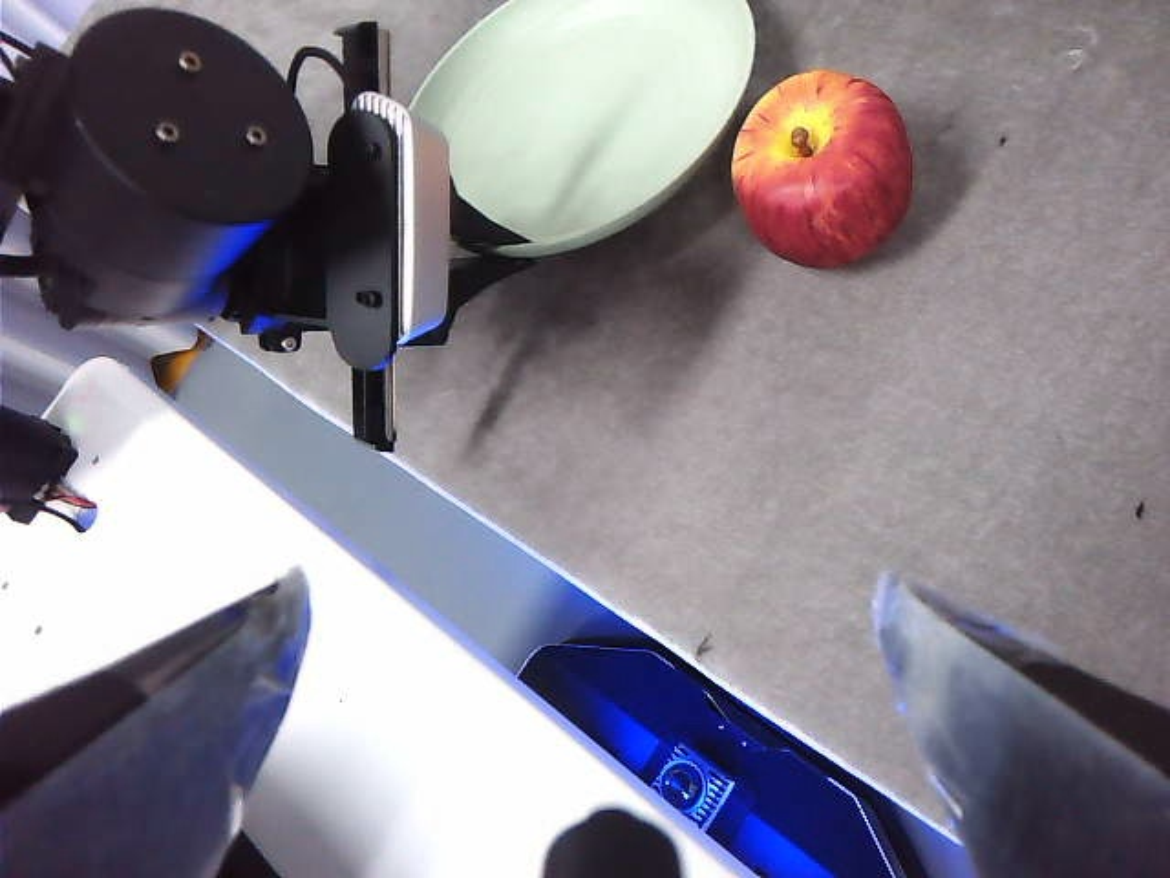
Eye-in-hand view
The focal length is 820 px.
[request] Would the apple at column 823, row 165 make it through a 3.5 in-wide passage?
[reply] Yes
